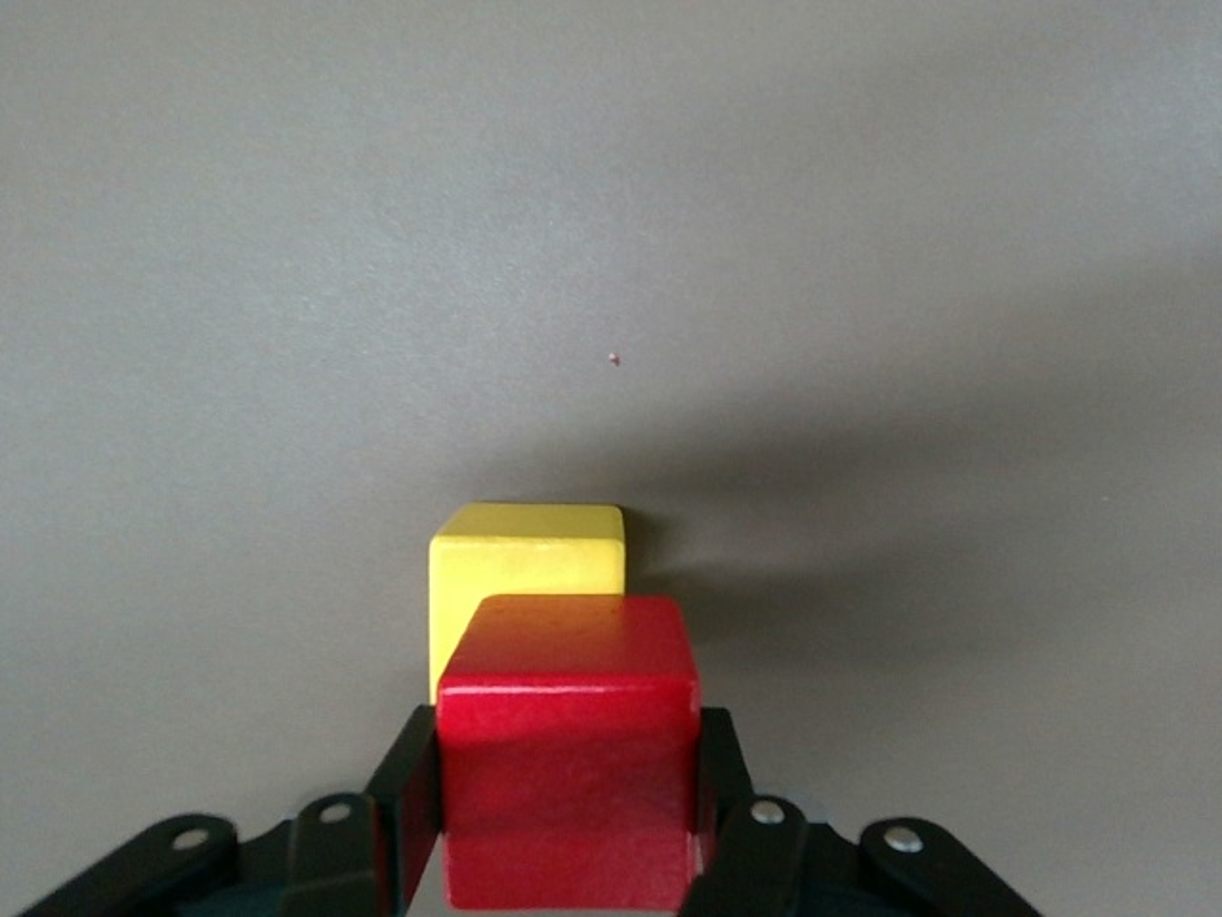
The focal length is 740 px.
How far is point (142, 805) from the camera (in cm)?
24.1
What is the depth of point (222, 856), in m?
0.104
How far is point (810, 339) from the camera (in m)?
0.225
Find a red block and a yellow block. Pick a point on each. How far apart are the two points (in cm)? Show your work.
Red block: pixel (566, 692), depth ≈ 14.0 cm
Yellow block: pixel (499, 549), depth ≈ 18.7 cm
Offset across the image ≈ 3.0 cm
Depth offset = 18.7 − 14.0 = 4.7 cm
Straight-line distance = √(offset across the image² + depth offset²) = √(3.0² + 4.7²) = 5.6 cm
